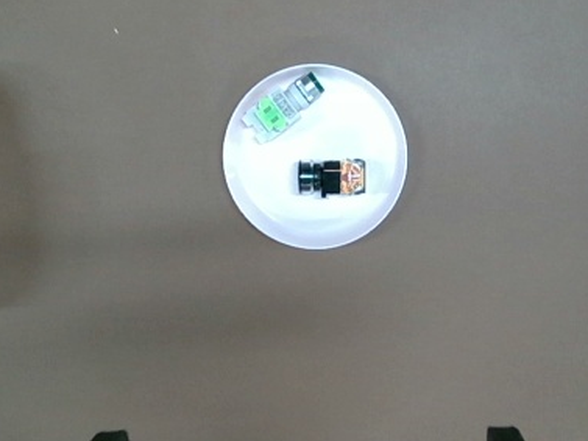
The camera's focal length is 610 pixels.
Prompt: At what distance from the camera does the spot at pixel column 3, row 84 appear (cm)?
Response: I'd say 64.1 centimeters.

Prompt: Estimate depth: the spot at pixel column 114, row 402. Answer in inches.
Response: It's roughly 26.8 inches from the lens.

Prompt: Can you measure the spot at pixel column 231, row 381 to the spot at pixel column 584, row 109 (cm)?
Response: About 46.7 centimeters, straight-line.

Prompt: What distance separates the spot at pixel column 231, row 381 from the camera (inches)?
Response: Somewhere near 26.1 inches.

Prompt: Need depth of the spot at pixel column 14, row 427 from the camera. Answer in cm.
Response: Around 69.5 centimeters.

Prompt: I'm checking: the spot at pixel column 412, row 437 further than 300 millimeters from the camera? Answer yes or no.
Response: Yes.

